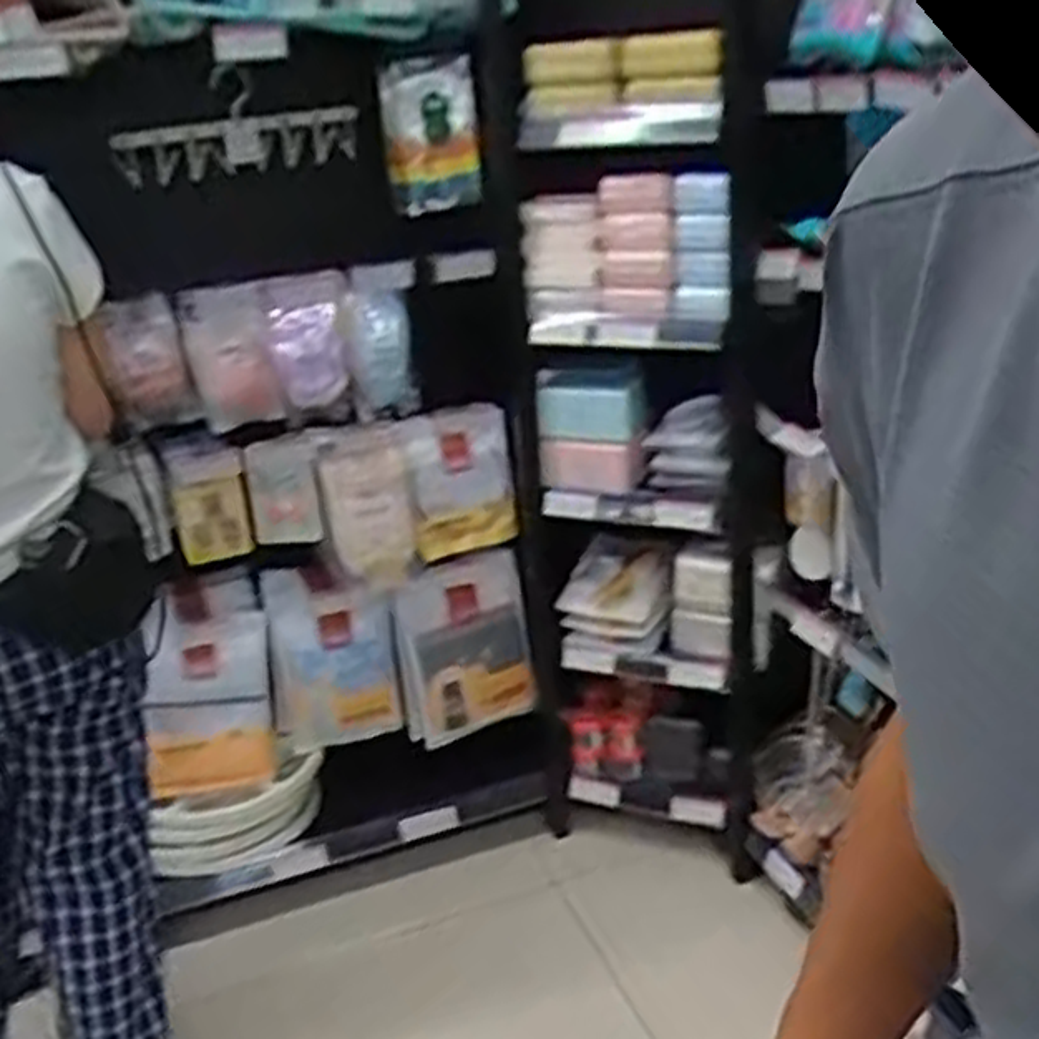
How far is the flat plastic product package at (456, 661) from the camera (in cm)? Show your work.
Endpoints: (447, 562), (473, 733)
Physical size ≈ 30.0 cm
Size in pixels = √((473 − 447)² + (733 − 562)²) = 173 px
Focal length ≈ 1100 px
Distance = focal length × physical size / size in pixels = 1100 × 30.0 / 173 = 190.8 cm
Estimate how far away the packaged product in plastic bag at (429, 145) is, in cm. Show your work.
Endpoints: (422, 56), (438, 212)
Physical size ≈ 23.8 cm
Size in pixels = √((438 − 422)² + (212 − 56)²) = 157 px
Distance = focal length × physical size / size in pixels = 1100 × 23.8 / 157 = 166.8 cm
